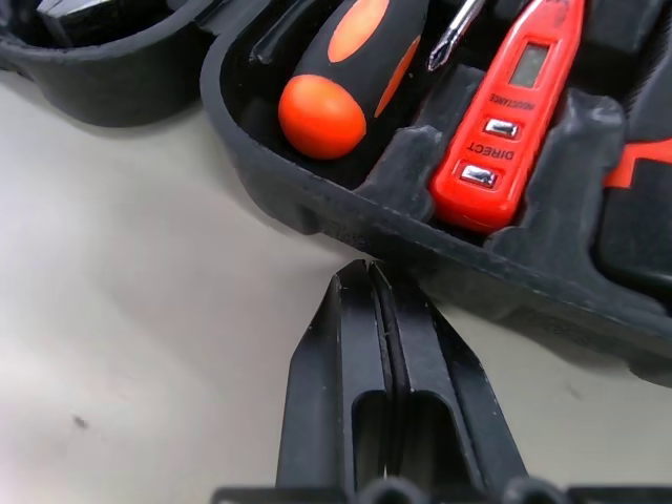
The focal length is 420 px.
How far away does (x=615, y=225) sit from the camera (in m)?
0.08

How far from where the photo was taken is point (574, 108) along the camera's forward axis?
92 mm

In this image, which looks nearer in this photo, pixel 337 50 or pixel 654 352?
pixel 654 352

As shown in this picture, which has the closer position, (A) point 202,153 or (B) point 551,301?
(B) point 551,301

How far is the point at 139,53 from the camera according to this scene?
93mm

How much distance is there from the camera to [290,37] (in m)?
0.10

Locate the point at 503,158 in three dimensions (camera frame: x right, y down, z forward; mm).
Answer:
(36, -21, 89)

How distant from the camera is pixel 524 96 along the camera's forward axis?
3.71 inches

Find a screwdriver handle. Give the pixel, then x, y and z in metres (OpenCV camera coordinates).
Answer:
[347,72], at (0.002, -0.042, 0.095)

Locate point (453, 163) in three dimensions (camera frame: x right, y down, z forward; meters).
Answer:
(0.025, -0.020, 0.090)

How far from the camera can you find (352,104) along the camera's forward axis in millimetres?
96

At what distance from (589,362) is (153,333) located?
0.338 feet

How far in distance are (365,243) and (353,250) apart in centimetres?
1.8

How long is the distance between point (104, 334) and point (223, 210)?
4.1 cm

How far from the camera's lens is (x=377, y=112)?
102 millimetres

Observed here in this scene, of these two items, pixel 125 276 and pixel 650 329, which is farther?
pixel 125 276

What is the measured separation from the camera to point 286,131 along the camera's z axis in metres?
0.10

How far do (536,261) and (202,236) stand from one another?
7.7 cm
